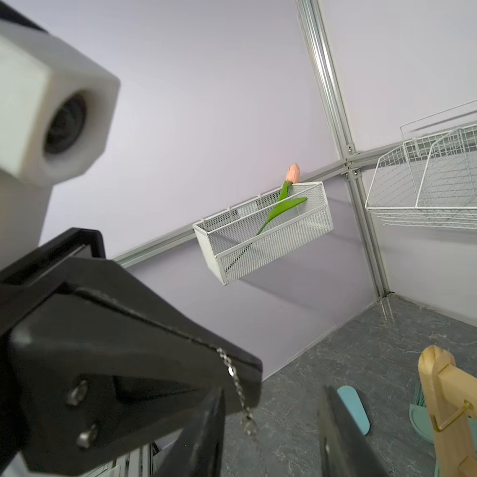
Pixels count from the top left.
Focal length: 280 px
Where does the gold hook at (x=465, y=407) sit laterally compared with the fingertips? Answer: Right: 13.2 centimeters
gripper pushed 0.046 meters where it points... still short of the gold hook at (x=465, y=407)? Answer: Yes
